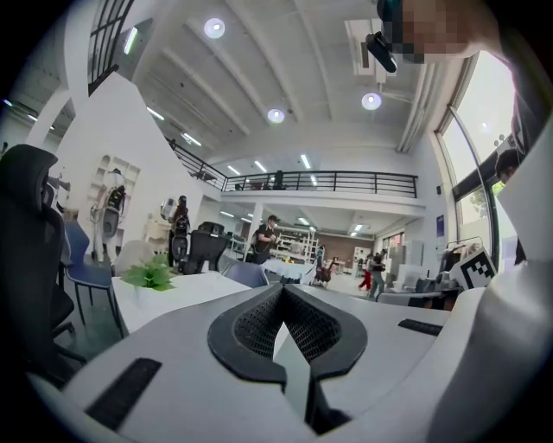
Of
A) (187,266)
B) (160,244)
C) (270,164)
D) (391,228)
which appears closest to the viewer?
(187,266)

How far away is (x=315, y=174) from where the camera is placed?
4.400m

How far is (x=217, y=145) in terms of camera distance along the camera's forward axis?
6.641 metres

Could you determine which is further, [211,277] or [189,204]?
[189,204]

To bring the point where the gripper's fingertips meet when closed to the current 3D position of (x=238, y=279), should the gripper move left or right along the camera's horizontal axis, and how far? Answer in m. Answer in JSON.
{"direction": "left", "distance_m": 0.392}

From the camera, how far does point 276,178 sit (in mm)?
4835

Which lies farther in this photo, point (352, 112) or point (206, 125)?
point (206, 125)

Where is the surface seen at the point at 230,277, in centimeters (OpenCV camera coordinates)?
(-45.0, 51.8, 109.8)

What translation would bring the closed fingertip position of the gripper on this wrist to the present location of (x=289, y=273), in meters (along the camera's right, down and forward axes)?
(0.121, 0.673, 1.594)

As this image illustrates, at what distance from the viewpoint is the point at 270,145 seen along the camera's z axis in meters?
5.291

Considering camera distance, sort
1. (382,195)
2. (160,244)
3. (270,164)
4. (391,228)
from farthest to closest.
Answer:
(270,164)
(391,228)
(382,195)
(160,244)

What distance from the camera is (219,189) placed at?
5606mm

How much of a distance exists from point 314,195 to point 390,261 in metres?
3.506

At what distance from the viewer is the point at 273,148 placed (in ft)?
17.126

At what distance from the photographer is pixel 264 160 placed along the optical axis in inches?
267.71

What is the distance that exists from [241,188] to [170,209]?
3174mm

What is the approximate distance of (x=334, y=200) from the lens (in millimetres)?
3522

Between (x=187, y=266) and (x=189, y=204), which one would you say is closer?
(x=187, y=266)

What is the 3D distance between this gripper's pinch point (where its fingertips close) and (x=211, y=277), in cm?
91.0

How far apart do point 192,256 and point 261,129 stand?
628.3 cm

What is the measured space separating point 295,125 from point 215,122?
12.077 ft

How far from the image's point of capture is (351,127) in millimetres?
3853

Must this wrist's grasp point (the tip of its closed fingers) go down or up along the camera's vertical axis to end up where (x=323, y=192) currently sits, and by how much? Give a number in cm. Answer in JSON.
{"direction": "up", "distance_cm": 86.5}

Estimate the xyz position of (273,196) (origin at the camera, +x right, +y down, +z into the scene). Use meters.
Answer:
(-0.205, -0.804, 4.356)

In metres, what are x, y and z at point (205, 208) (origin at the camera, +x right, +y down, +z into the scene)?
(-3.637, -0.615, 5.883)

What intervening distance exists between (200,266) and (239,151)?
6.124 metres

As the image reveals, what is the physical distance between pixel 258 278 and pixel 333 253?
6.967 metres
